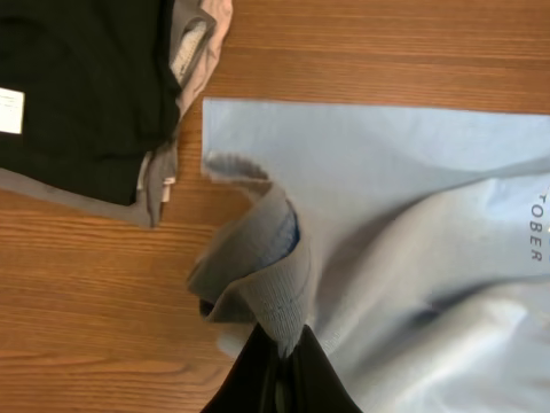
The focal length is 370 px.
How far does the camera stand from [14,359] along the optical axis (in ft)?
1.450

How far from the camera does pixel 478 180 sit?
1.367 feet

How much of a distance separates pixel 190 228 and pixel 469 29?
40.4 cm

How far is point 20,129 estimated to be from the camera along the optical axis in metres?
0.315

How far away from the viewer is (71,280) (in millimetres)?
441

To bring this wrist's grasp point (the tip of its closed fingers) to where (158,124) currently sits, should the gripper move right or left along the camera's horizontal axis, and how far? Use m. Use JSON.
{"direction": "left", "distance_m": 0.104}

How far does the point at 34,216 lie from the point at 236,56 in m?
0.304

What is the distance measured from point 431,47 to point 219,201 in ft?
1.011

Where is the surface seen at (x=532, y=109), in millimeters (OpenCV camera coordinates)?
(302, -114, 424)

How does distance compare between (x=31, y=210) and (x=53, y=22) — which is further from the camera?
(x=31, y=210)

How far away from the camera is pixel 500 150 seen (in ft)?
1.373

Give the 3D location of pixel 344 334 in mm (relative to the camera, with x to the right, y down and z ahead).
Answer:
(74, 136, 394)

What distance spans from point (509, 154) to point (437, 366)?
9.89 inches

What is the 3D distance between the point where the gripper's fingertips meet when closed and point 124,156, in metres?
0.281

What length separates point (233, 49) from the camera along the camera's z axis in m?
0.441

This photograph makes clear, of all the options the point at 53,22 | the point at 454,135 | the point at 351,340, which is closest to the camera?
the point at 53,22

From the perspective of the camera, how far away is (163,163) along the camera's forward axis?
0.384 meters

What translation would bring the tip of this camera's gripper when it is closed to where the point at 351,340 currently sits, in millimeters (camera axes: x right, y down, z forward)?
(80, 109, 300)

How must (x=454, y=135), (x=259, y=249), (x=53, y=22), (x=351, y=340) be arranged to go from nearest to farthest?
(x=259, y=249)
(x=53, y=22)
(x=351, y=340)
(x=454, y=135)

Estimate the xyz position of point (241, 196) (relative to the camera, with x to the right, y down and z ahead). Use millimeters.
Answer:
(-39, -11, 436)

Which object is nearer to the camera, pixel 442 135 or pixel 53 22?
pixel 53 22

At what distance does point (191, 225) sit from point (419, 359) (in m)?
0.289

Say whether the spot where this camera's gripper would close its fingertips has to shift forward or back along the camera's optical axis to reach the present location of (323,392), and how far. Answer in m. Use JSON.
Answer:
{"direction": "back", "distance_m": 0.036}

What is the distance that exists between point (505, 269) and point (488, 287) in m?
0.029

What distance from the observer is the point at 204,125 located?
0.440 meters

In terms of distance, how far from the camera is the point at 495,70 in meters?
0.427

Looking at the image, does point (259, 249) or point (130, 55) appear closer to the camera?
point (259, 249)
